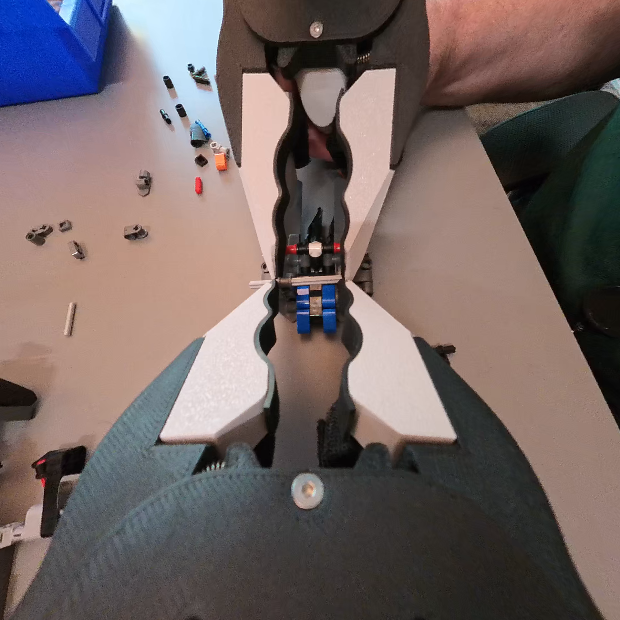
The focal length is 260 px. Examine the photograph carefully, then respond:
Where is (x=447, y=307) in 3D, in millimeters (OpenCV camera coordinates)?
(93, -2, 176)

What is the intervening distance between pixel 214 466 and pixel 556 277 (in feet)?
0.810

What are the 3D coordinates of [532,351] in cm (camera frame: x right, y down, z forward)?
(14.1, 2.6, 16.4)

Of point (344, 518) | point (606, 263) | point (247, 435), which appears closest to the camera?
point (344, 518)

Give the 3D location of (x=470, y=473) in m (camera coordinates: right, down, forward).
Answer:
(0.034, 0.035, 0.055)

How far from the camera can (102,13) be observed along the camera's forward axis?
262 mm

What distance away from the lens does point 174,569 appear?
0.040 metres

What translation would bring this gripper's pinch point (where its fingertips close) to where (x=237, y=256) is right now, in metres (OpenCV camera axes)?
(-0.055, -0.025, 0.043)

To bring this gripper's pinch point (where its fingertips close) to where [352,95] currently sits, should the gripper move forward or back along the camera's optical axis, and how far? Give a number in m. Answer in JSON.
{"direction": "back", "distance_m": 0.031}

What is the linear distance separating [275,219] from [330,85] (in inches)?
2.98

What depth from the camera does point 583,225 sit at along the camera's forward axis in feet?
0.583

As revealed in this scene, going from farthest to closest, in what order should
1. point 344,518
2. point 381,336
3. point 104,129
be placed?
point 104,129
point 381,336
point 344,518

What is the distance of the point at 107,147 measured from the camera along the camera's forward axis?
23.9 centimetres

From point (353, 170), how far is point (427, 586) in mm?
143

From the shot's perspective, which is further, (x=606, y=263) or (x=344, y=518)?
(x=606, y=263)

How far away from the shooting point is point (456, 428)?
6.4cm

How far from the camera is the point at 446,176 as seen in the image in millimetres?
215

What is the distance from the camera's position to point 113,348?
0.173 m

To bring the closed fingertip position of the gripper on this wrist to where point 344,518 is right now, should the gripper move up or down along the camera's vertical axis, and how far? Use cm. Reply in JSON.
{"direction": "down", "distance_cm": 5.2}

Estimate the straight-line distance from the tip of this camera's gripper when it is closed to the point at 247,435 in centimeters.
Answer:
9.7

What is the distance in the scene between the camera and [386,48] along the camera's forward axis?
0.115 metres

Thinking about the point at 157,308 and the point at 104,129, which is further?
the point at 104,129

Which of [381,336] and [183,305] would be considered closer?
[381,336]

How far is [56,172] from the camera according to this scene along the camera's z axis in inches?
9.05

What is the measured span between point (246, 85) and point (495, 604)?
0.604ft

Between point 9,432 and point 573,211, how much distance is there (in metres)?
0.397

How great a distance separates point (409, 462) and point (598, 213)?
0.222 meters
